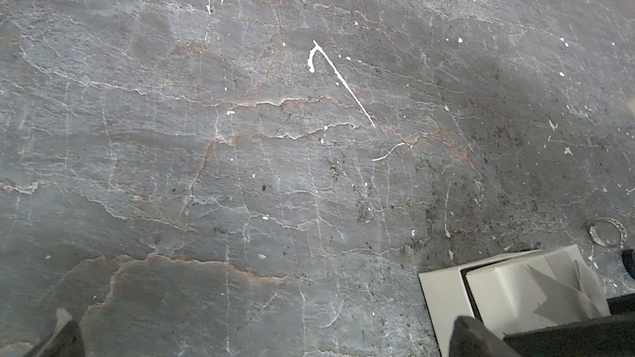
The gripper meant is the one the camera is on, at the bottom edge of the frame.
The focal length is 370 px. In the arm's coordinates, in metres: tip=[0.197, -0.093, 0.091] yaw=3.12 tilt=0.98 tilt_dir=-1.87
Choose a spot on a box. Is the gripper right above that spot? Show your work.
Box: pixel (513, 286)
Going straight down, the gripper lands at: (197, 340)
Gap right in the image ≈ 0.141 m
Gap up in the image ≈ 0.021 m
Image right, in the arm's axes = (cos(yaw), sin(yaw)) = (cos(3.12), sin(3.12)) = (-1.000, 0.022)
Image up, in the arm's axes = (-sin(yaw), cos(yaw)) = (-0.022, -1.000)
Move = gap right * image right + gap up * image up = 0.141 * (-1.000, 0.022) + 0.021 * (-0.022, -1.000) = (-0.141, -0.018) m
Target = tip + move = (0.197, -0.093) + (-0.141, -0.018) = (0.056, -0.111) m
Distance to move = sqrt((-0.141)^2 + (-0.018)^2) = 0.142 m
Lined up (within 0.02 m)? 0.142 >= 0.02, so no
